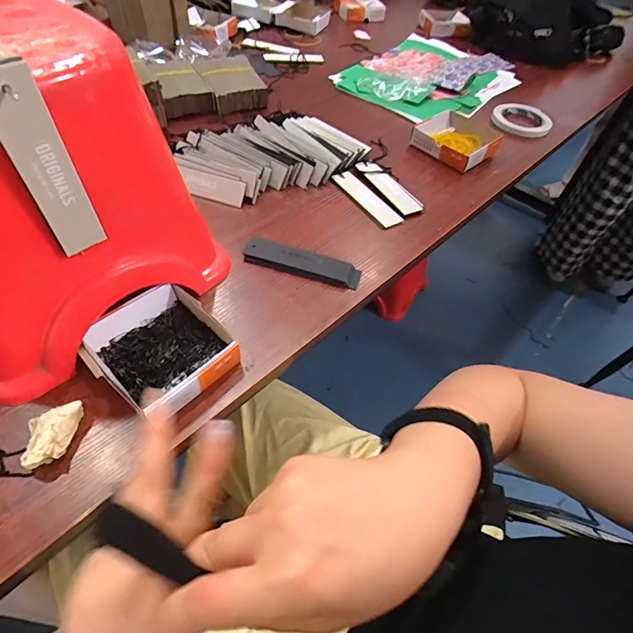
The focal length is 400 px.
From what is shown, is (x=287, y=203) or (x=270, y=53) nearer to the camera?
(x=287, y=203)

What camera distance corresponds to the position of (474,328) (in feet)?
4.78

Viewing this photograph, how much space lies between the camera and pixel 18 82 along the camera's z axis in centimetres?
22.6

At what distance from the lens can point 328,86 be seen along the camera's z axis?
79.8 centimetres

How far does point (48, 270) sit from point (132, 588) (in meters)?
0.24

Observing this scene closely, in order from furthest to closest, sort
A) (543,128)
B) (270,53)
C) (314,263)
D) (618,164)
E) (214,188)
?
(618,164) > (270,53) > (543,128) > (214,188) > (314,263)

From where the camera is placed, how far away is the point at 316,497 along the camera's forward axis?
16.3cm

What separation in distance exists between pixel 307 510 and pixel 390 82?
82.0cm

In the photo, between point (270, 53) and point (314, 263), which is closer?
point (314, 263)

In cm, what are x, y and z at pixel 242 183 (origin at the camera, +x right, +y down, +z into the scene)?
(-9.7, -17.5, 52.7)

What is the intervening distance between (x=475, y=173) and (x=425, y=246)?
0.701 ft

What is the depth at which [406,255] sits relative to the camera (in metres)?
0.50

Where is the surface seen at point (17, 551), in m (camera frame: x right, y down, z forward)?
(-0.206, 0.162, 0.276)

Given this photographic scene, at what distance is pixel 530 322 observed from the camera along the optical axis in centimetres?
151.8

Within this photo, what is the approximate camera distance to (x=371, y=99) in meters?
0.75

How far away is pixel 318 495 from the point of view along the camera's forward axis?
0.16 metres

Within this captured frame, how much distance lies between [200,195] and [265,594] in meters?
0.49

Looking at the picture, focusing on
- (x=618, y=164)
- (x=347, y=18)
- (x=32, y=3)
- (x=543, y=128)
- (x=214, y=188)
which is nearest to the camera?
(x=32, y=3)

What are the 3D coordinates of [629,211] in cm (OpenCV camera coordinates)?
(108.4, -36.4, 139.1)

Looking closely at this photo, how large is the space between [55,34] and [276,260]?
26.5cm

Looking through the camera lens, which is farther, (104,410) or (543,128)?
(543,128)

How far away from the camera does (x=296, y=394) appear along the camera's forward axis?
62.6 centimetres

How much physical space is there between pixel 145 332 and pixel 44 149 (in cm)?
17.8
